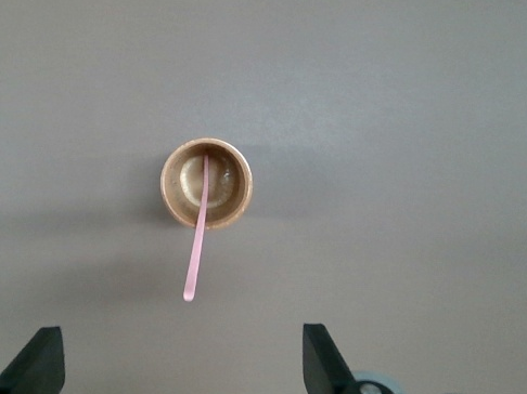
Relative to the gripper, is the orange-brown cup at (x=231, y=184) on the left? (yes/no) no
